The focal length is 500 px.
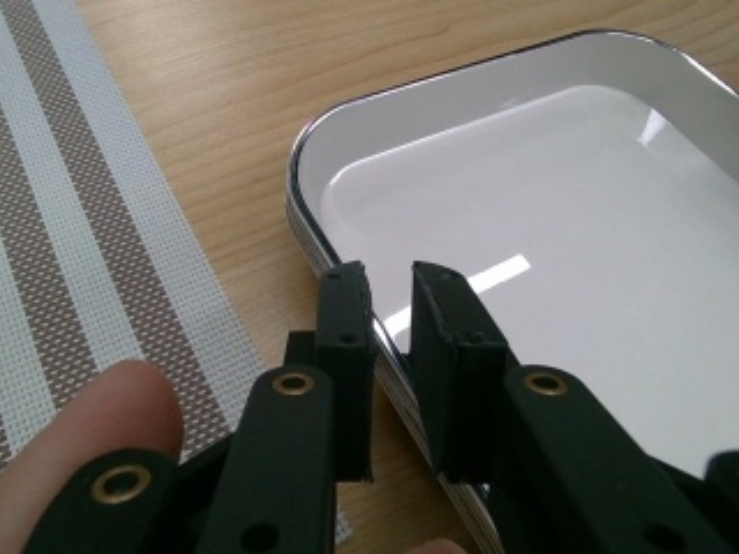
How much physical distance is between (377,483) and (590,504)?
7.9cm

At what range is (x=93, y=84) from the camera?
171 millimetres

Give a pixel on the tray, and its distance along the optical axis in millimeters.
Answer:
(596, 231), 162 millimeters

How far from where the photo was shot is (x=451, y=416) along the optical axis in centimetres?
7.4

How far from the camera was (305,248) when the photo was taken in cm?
12.1

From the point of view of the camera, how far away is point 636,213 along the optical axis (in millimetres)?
168

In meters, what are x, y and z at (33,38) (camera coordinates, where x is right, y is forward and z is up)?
(-0.124, 0.178, 0.088)

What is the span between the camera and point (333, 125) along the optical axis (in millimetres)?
139

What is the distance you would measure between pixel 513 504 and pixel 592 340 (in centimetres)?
8.0

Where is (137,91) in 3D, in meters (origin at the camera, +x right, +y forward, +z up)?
(-0.082, 0.173, 0.066)

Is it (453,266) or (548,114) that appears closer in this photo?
(453,266)

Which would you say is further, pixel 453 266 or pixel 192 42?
pixel 192 42

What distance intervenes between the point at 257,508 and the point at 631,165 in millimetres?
176

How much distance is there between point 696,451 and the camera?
0.120 m

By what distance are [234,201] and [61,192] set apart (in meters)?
0.052

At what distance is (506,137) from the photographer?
177mm

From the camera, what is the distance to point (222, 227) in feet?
0.493

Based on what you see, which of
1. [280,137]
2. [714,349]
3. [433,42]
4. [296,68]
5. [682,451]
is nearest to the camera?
[682,451]
